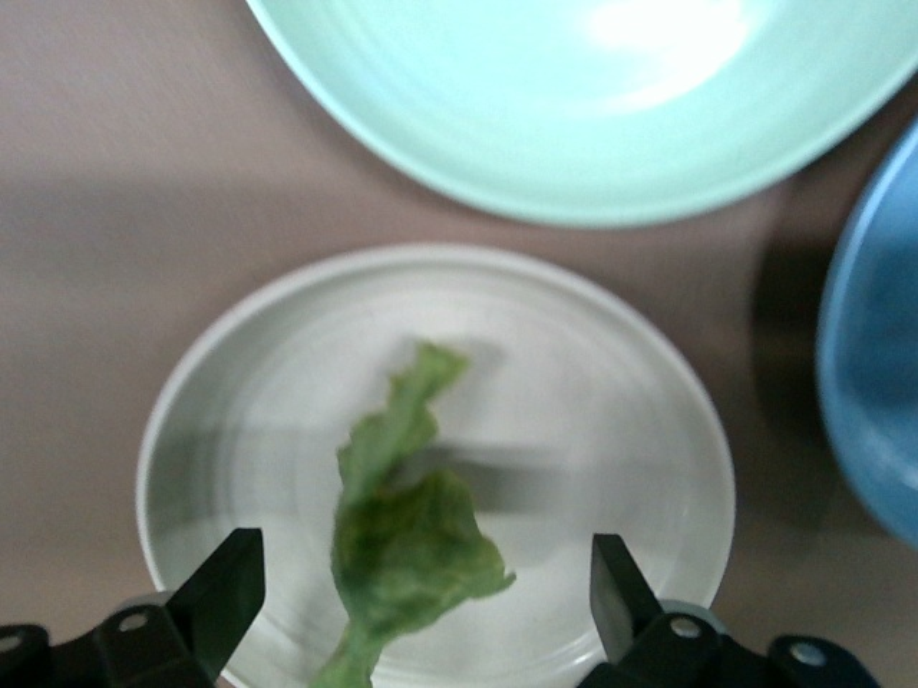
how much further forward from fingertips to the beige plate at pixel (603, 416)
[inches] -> 1.0 inches along the approach axis.
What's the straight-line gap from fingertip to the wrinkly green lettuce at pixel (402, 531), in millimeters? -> 12 millimeters, roughly.
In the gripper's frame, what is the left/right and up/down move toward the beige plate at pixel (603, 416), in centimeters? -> You'd move 5.7 centimeters right and 3.8 centimeters up.
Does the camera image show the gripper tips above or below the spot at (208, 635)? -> In the camera image, the gripper tips are above the spot at (208, 635).
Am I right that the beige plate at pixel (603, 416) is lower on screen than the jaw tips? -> No.
